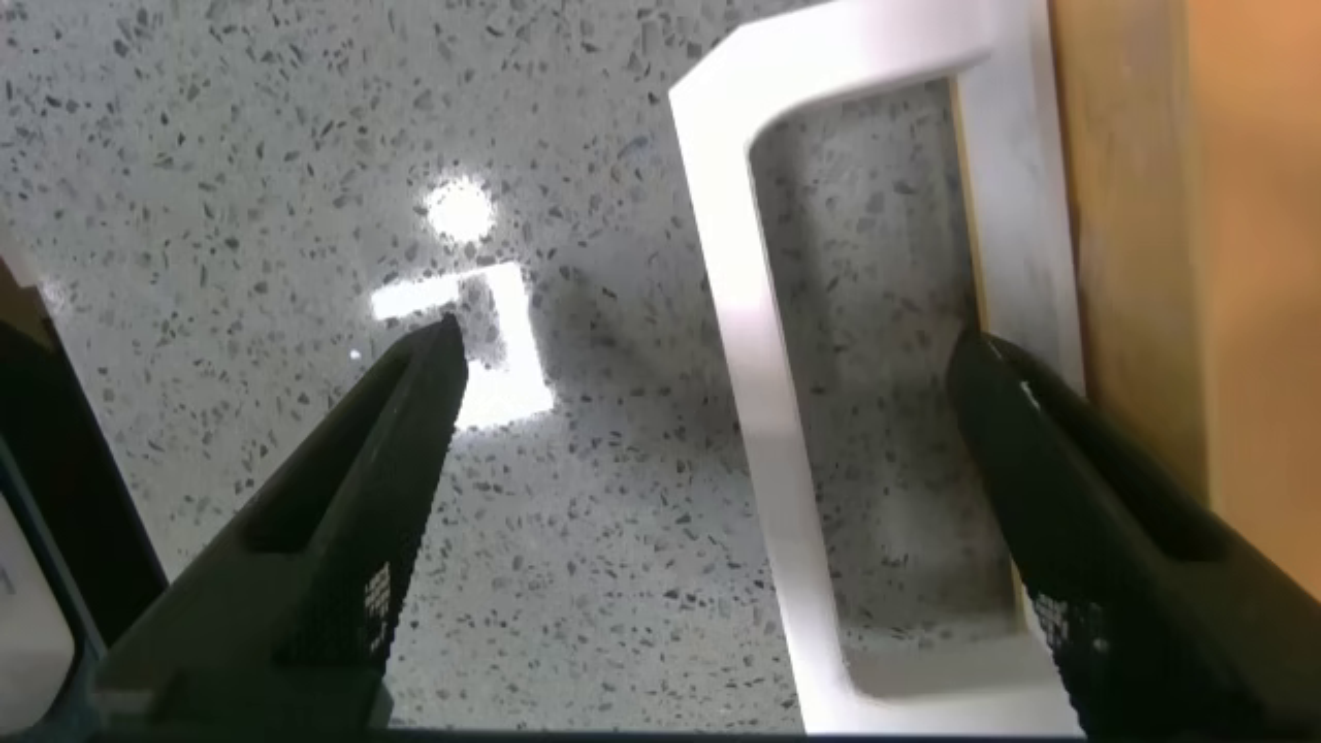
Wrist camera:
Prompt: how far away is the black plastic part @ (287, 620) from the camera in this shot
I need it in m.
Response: 0.068

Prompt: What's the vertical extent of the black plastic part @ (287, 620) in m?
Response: 0.112

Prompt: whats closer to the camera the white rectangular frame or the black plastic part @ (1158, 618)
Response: black plastic part

